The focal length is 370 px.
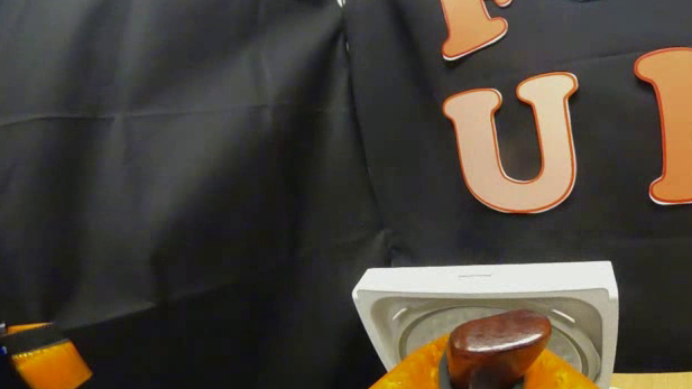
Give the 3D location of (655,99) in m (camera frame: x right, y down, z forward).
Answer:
(0.516, -0.190, 0.425)

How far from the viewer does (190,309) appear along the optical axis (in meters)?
0.646

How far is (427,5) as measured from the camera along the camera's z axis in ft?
2.595

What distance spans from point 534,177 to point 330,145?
544 mm

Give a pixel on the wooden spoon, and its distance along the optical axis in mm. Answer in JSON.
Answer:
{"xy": [496, 341], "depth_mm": 94}

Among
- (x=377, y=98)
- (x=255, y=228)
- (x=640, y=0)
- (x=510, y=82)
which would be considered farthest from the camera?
(x=377, y=98)

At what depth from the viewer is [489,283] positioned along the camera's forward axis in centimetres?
24.6

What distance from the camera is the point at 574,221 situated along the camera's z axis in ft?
1.916

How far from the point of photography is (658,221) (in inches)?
17.71

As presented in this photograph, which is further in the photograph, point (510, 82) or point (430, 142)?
point (430, 142)

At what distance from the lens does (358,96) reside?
101.4 cm

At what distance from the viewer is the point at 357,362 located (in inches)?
33.56

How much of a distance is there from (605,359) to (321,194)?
0.783 meters

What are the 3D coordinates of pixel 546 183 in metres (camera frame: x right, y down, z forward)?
(0.387, -0.022, 0.620)

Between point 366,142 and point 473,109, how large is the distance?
35.7cm

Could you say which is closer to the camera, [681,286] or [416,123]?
[681,286]

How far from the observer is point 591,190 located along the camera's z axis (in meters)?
0.549

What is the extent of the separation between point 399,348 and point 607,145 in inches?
21.09
